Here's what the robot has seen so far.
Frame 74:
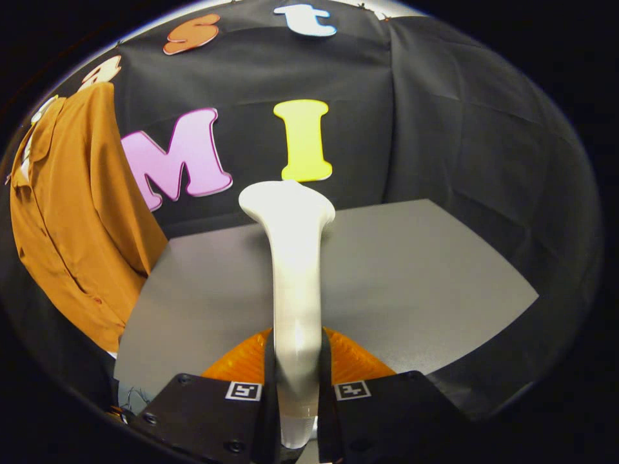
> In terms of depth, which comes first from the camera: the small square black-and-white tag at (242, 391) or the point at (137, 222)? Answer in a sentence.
Between the small square black-and-white tag at (242, 391) and the point at (137, 222), the one closer to the camera is the small square black-and-white tag at (242, 391).
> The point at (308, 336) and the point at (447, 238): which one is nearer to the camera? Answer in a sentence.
Comparing the point at (308, 336) and the point at (447, 238), the smaller distance from the camera belongs to the point at (308, 336).
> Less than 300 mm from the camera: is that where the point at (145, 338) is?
yes
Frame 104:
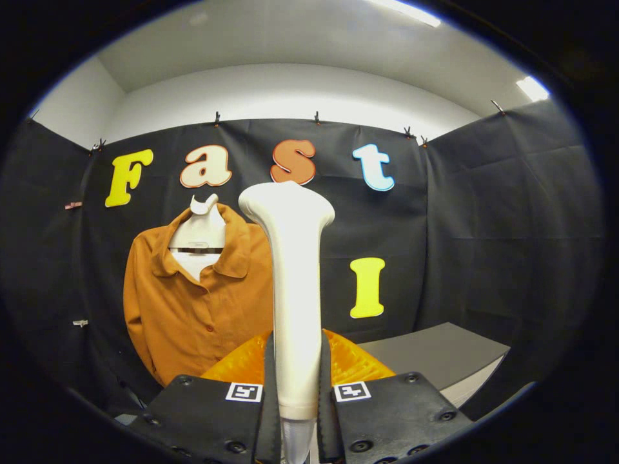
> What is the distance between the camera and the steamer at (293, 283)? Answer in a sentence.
The steamer at (293, 283) is at a depth of 115 mm.
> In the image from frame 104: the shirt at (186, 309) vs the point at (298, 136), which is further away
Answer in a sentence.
Of the shirt at (186, 309) and the point at (298, 136), the more distant from the viewpoint is the point at (298, 136).
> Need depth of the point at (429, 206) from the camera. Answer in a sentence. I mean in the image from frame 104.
From the look of it, the point at (429, 206) is 966 mm from the camera.
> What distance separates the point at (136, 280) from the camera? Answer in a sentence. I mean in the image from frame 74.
Along the camera's viewing axis, the point at (136, 280) is 221 mm out.
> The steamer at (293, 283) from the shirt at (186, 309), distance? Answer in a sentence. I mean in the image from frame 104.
A straight line from the steamer at (293, 283) to the shirt at (186, 309) would be 380 mm long.
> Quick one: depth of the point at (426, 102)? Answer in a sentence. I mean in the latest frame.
The camera depth at the point at (426, 102) is 1325 mm.
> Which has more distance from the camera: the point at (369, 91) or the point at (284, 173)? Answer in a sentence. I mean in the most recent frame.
Comparing the point at (369, 91) and the point at (284, 173), the more distant object is the point at (369, 91).
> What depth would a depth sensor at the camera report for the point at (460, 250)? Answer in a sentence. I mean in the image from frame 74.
The distance from the camera to the point at (460, 250) is 230 mm.
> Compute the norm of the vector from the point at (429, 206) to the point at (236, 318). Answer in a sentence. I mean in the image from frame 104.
A string stretched from the point at (429, 206) to the point at (236, 318) would measure 1035 mm.
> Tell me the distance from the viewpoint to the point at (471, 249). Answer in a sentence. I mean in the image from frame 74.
The estimated depth of the point at (471, 249) from the camera is 226 mm.
